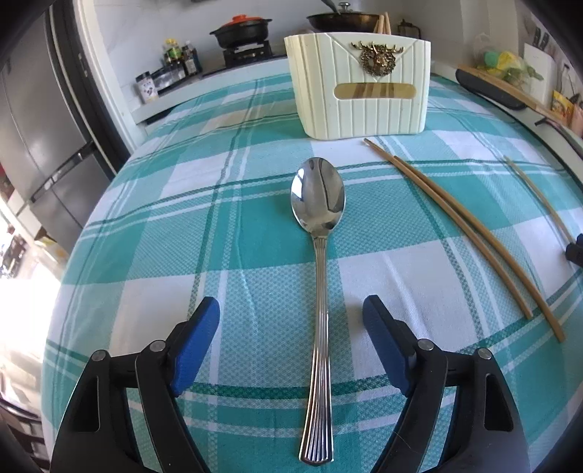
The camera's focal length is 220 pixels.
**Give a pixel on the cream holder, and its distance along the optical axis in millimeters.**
column 359, row 84, 182 mm

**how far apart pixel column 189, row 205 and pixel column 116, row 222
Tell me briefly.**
Just about 119 mm.

